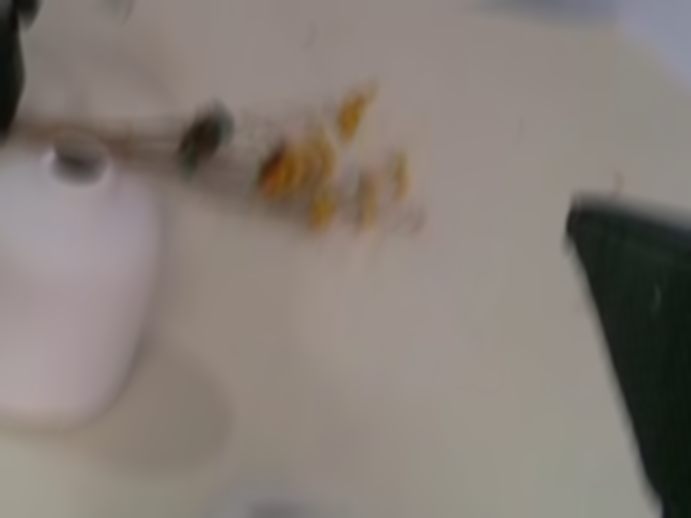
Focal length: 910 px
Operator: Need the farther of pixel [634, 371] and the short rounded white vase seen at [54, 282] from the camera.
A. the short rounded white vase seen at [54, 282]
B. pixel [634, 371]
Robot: A
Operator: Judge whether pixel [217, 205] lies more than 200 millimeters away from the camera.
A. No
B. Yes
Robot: B
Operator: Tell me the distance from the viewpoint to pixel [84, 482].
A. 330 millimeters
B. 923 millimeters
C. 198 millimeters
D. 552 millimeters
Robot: A
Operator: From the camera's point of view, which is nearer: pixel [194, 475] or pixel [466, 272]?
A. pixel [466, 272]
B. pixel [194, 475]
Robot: B
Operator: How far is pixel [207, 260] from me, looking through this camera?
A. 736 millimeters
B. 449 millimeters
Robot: B
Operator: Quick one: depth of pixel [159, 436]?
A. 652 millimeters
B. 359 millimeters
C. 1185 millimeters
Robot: B
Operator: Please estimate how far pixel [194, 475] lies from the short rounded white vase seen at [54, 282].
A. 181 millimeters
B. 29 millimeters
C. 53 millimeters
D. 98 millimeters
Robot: D
